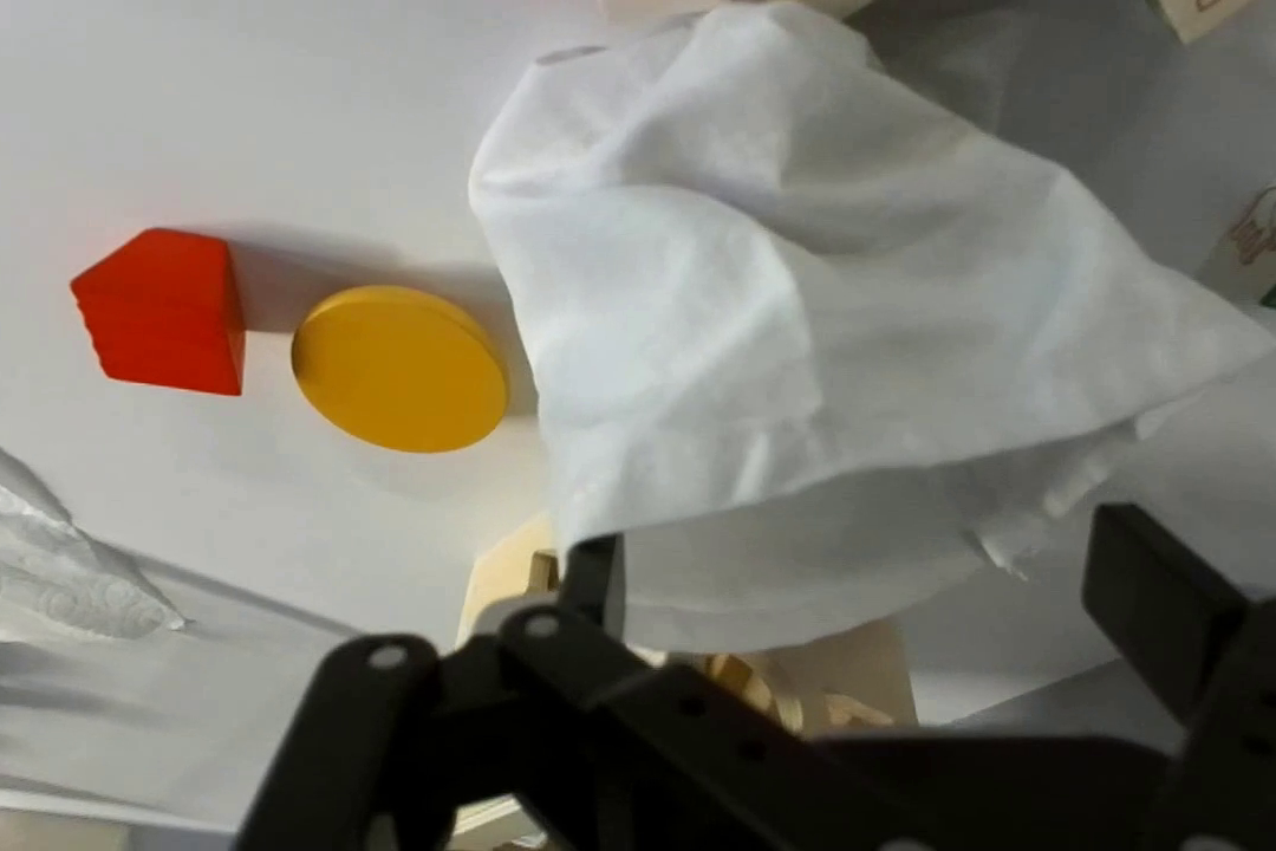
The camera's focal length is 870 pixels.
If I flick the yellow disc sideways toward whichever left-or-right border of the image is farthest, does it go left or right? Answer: Right.
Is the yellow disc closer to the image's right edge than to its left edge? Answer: No.
